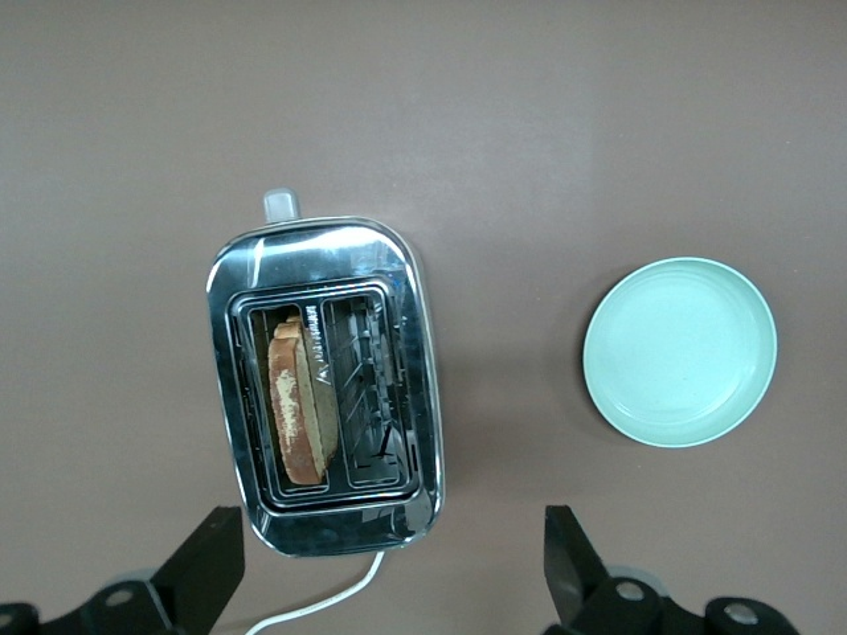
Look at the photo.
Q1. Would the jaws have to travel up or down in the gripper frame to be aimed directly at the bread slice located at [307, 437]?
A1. Move the gripper down.

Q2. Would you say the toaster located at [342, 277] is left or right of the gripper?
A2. I'm going with left.

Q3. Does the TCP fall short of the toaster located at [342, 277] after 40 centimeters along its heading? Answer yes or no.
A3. No

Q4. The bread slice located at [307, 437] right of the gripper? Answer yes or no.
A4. No

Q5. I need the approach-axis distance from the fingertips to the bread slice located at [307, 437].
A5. It's 6.2 inches.

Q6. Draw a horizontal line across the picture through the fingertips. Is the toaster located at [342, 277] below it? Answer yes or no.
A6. No.

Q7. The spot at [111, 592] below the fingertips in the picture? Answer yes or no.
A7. Yes.

